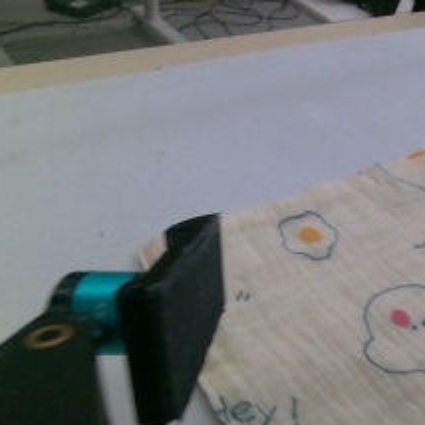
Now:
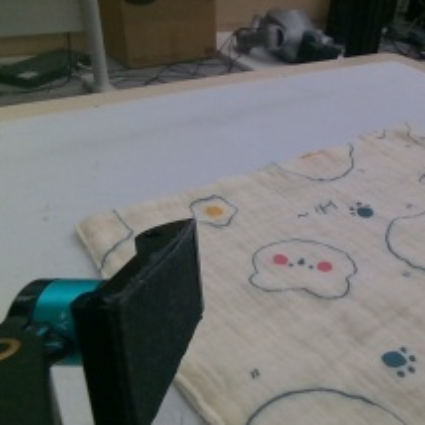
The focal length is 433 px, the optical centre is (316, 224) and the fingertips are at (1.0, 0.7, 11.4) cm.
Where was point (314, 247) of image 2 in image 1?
out of view
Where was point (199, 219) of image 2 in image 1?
[291, 246]
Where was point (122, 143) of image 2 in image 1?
[189, 123]
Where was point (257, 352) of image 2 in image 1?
out of view
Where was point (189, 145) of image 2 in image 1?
[271, 131]
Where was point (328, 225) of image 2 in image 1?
out of view
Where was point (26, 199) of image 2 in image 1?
[78, 201]
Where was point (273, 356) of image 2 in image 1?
out of view
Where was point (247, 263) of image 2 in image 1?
[358, 321]
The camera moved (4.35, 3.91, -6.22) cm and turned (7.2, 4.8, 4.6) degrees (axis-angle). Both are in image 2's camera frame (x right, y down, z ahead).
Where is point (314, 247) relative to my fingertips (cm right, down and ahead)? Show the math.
In image 1: out of view, so can't triangulate
Depth ~ 25.0 cm
Right of the camera = (x - centre x) * depth / focal length = (314 - 316) * 25.0 / 433 = -0.1 cm
Down from the camera = (y - centre y) * depth / focal length = (247 - 224) * 25.0 / 433 = 1.3 cm
From the fingertips = (right, down, depth) - fingertips = (-0.1, 1.3, 25.0) - (1.0, 0.7, 11.4) = (-1.1, 0.6, 13.6) cm
Between the fingers? no
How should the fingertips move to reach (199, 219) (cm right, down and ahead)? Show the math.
In image 1: (291, 246)
Lens distortion: small
With the camera's turn undone = (291, 246) rotated by (-7.2, -4.8, -4.6) degrees = (258, 305)
Parallax in y = 305 - 219 = 86 px
Pixels from centre = 305 - 224 = 81 px
Depth = (focal length * move down - pixels from centre * move ahead) / parallax = (433 * 3.91 - 81 * (-6.22)) / 86 = (1693.03 - (-503.82)) / 86 = 2196.85 / 86 = 25.5 cm
Right of the camera = (x - centre x) * depth / focal length = (199 - 316) * 25.5 / 433 = -6.9 cm
Down from the camera = (y - centre y) * depth / focal length = (219 - 224) * 25.5 / 433 = -0.3 cm
From the fingertips = (right, down, depth) - fingertips = (-6.9, -0.3, 25.5) - (1.0, 0.7, 11.4) = (-7.9, -1.0, 14.1) cm
Between the fingers? no
